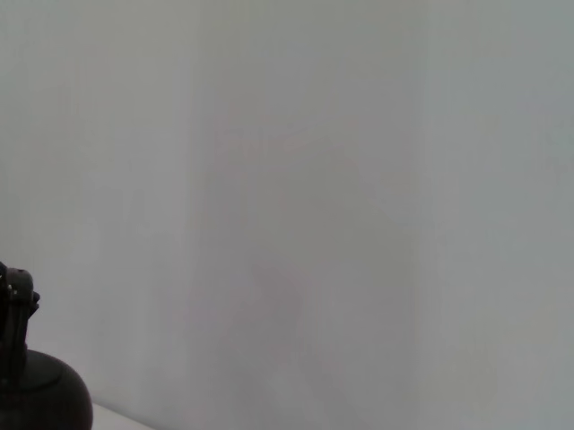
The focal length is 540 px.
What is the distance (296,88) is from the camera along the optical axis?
0.48 m

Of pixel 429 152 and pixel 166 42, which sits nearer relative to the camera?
pixel 429 152

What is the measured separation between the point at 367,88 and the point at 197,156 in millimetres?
200

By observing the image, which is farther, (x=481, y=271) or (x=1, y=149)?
(x=1, y=149)

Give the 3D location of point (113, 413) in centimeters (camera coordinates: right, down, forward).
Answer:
(-21.4, 23.5, 65.4)

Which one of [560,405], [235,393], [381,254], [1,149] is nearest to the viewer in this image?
[560,405]

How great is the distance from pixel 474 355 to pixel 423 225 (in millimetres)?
102

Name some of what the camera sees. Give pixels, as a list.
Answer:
- teapot (40, 399)

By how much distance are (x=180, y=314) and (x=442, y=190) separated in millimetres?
318

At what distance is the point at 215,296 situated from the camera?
55.3cm

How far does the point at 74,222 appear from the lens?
0.69 meters

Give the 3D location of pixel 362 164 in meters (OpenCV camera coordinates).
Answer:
(0.058, -0.043, 0.449)

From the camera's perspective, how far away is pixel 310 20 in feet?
1.56

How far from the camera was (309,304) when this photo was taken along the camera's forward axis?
1.592 feet

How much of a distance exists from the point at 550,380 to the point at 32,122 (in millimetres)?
675

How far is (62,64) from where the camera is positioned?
26.85 inches

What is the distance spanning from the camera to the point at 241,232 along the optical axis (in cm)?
52.9

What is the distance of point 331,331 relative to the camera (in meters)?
0.47
